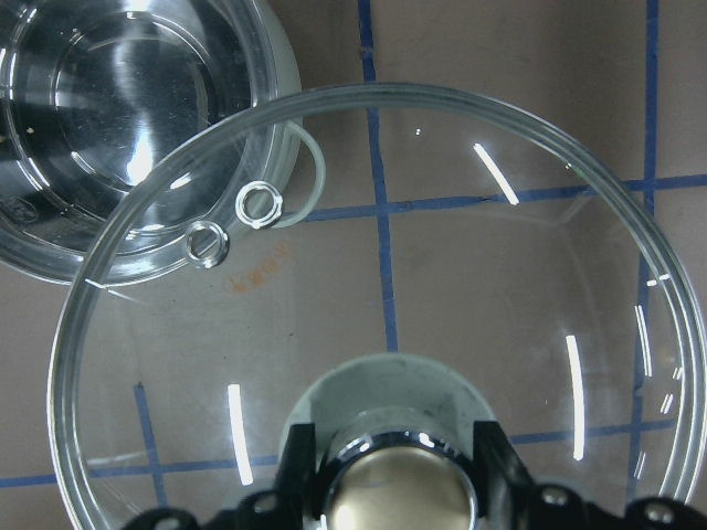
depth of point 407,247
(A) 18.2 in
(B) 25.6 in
(A) 18.2 in
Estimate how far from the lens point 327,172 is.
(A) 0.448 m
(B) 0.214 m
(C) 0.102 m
(A) 0.448 m
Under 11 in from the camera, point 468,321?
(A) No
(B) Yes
(A) No
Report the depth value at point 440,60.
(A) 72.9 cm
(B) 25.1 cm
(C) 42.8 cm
(C) 42.8 cm
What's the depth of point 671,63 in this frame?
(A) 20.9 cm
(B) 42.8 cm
(B) 42.8 cm
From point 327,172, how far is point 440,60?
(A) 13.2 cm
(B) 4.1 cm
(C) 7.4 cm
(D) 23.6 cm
(A) 13.2 cm
